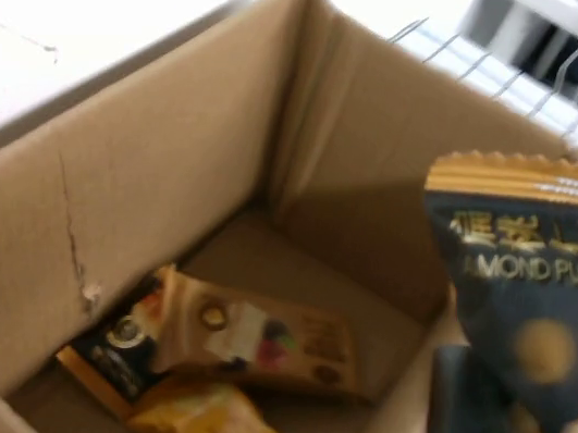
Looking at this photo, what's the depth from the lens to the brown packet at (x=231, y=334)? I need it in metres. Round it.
Approx. 0.42 m.
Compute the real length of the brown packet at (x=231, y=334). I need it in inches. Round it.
Approx. 5 in.
